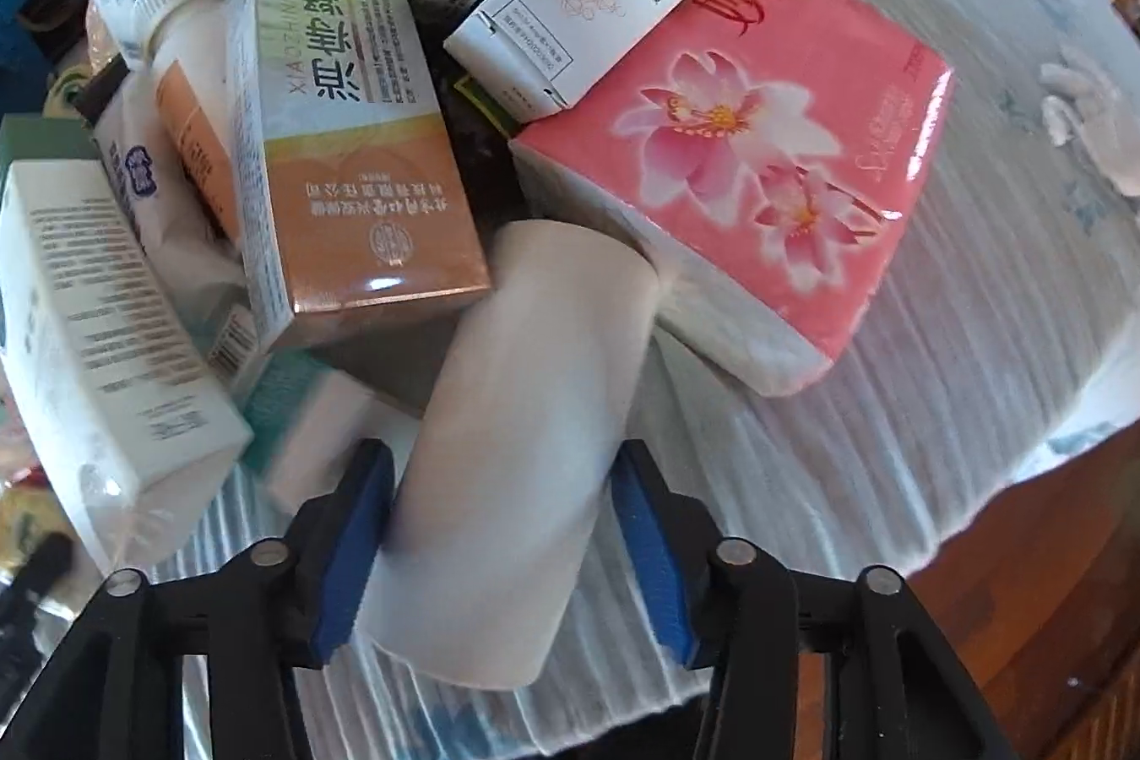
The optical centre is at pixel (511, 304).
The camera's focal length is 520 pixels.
**Question:** camera frame is x right, y down, z forward. where is the pink tissue pack, in m?
**Answer:** (0.055, -0.036, 0.099)

**Question:** Tell me the coordinates of the white paper roll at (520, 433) in the camera's frame of reference, where the axes are x right, y down, z forward, in m.
**Answer:** (0.003, 0.023, 0.097)

